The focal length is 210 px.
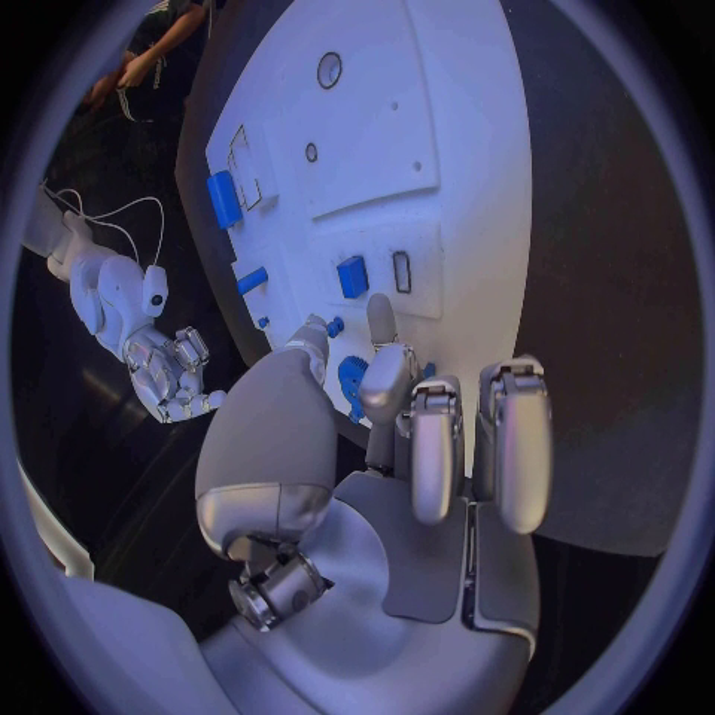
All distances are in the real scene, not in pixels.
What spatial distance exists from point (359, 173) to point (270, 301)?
20.0cm

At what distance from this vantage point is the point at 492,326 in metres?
0.117

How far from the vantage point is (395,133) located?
0.278ft

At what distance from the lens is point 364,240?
13.5 cm

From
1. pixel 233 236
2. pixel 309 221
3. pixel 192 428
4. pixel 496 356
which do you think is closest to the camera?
pixel 496 356

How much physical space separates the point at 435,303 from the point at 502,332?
49 millimetres

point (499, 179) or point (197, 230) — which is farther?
point (197, 230)

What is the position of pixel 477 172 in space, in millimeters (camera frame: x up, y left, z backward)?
(79, -61, -78)

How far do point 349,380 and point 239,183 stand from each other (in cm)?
23.0

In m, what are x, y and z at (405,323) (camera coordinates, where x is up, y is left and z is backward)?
(0.022, -0.036, -0.160)

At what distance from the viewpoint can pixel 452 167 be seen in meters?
0.085

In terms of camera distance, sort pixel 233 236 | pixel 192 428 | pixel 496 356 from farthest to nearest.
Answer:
pixel 192 428, pixel 233 236, pixel 496 356

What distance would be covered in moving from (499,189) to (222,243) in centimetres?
43.1

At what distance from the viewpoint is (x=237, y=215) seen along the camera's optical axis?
0.679 feet

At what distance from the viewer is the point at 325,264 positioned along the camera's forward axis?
171 mm

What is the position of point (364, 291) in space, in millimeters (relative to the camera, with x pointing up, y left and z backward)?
(41, -2, -150)

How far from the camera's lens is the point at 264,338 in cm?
39.4

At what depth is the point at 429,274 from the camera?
121 millimetres

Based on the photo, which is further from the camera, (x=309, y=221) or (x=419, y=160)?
(x=309, y=221)

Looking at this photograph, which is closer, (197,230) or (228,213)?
(228,213)

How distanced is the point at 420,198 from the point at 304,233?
0.116m

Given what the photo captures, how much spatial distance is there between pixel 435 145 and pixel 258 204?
0.556 ft

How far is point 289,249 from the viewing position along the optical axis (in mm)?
198
